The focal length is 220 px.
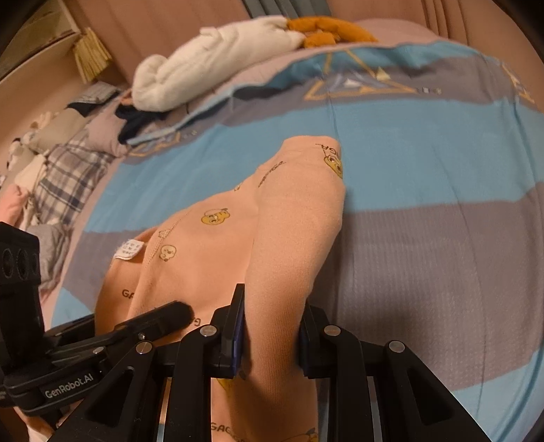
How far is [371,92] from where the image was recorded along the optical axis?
344mm

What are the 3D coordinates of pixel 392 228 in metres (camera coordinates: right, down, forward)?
(0.109, 0.005, 0.174)

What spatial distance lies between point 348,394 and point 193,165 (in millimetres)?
404

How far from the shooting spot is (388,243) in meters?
0.168

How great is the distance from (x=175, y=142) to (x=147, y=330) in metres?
0.540

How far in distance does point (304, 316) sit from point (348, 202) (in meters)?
0.150

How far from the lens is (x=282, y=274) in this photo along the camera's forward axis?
0.317 feet

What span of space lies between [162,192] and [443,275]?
0.426 metres

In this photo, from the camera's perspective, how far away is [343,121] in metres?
0.305

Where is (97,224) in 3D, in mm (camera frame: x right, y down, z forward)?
(-450, -1, 425)

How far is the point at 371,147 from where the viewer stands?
247mm

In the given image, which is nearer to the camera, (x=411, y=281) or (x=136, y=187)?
(x=411, y=281)

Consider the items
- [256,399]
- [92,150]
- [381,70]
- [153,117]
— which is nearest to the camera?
[256,399]

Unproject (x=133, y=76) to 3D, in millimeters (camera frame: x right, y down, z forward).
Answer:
(-1008, -1100, 1086)

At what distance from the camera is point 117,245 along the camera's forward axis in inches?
12.96

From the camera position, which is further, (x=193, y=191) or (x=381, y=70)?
(x=381, y=70)

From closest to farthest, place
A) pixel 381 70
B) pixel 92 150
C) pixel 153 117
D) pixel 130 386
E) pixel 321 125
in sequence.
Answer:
pixel 130 386 < pixel 321 125 < pixel 381 70 < pixel 153 117 < pixel 92 150

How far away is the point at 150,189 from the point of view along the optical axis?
1.284 feet

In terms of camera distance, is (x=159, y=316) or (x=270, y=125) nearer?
(x=159, y=316)

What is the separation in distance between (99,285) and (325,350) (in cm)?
39.2

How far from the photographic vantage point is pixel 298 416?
0.070 meters

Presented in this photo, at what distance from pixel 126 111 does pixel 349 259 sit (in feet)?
2.708

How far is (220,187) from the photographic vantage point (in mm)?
303
